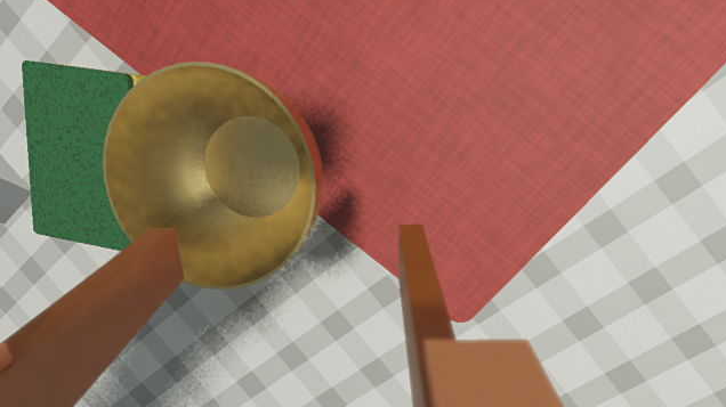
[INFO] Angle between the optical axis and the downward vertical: 17 degrees
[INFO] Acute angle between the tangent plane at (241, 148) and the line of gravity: 90 degrees
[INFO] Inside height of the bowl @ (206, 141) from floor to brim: 5.5 centimeters
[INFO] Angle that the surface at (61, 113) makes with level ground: 0 degrees
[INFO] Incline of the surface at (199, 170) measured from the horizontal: 41 degrees
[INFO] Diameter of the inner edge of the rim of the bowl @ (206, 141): 11.8 centimeters
